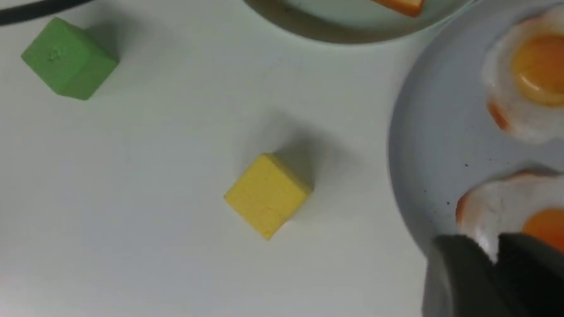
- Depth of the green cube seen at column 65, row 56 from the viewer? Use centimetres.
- about 34.5 centimetres
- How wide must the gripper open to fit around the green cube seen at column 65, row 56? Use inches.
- about 1.9 inches
